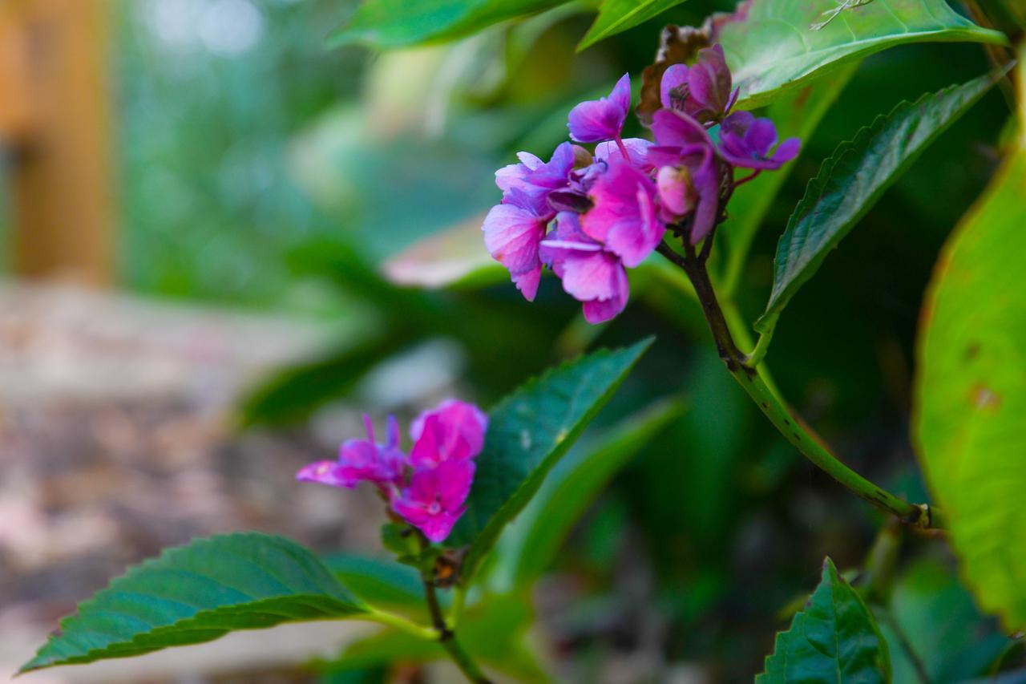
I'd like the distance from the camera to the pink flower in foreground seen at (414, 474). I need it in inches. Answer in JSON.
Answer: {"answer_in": 13.6}
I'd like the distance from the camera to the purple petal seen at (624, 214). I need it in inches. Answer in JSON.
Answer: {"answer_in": 10.9}
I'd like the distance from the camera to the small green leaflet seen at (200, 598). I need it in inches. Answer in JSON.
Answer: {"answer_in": 13.1}
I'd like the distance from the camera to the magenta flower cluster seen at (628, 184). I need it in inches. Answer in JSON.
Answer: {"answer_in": 10.9}
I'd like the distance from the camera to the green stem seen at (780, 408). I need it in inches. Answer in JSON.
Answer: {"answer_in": 11.4}
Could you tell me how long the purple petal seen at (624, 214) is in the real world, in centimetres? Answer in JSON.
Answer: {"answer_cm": 1.9}
